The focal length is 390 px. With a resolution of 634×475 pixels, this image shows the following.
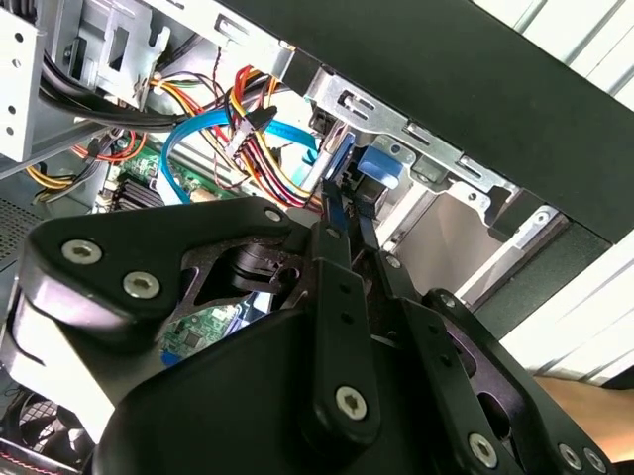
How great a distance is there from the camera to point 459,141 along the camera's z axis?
0.431ft

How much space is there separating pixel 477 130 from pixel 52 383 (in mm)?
133

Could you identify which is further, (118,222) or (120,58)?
(120,58)

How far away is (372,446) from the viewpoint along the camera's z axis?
0.219 ft

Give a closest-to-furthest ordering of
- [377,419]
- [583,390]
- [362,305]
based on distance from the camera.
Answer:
[377,419] → [362,305] → [583,390]

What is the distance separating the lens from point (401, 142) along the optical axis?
151 millimetres

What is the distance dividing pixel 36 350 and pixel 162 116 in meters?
0.220

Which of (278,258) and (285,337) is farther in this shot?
(278,258)

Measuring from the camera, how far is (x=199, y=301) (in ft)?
0.348

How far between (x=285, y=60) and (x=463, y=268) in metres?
0.148

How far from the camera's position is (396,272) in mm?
125

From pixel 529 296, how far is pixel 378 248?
71 mm

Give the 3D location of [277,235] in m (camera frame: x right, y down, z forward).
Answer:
(-0.010, 0.000, 0.107)

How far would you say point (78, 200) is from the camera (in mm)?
372

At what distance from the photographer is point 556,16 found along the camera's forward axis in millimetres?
258

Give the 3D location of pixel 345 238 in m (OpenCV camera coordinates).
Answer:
(0.009, 0.001, 0.122)

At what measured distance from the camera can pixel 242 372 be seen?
69 millimetres

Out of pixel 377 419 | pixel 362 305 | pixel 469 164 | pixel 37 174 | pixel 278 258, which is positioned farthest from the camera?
pixel 37 174

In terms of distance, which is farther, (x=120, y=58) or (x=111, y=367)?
(x=120, y=58)

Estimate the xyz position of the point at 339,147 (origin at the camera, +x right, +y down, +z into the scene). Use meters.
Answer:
(0.010, -0.037, 0.167)

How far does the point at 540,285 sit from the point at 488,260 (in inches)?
0.83

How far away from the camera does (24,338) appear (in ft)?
0.241

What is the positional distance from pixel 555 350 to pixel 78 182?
1.560 feet
